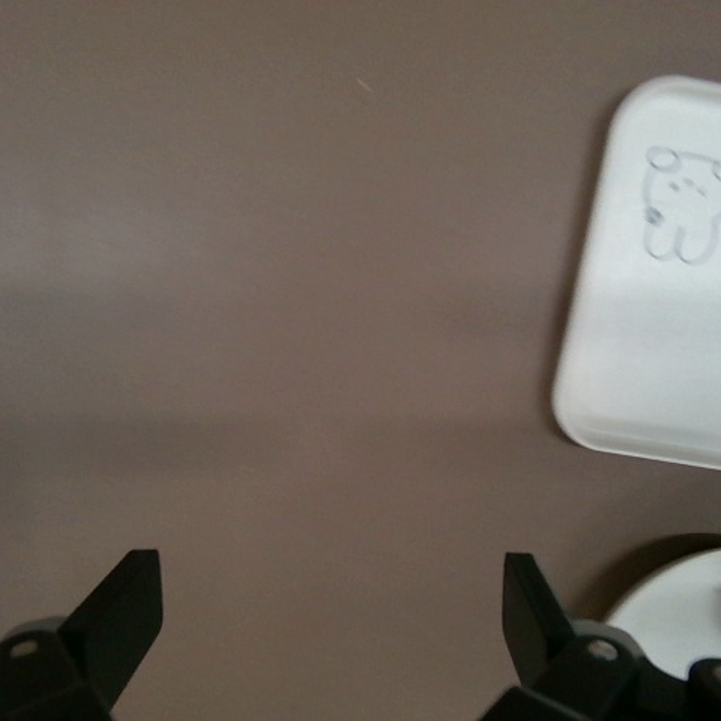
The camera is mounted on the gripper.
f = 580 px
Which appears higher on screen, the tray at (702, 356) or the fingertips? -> the tray at (702, 356)
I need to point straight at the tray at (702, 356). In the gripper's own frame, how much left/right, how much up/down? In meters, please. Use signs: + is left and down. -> (-0.217, -0.051)
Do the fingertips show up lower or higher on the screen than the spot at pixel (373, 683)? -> higher
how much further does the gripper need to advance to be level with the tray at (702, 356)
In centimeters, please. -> 20.0
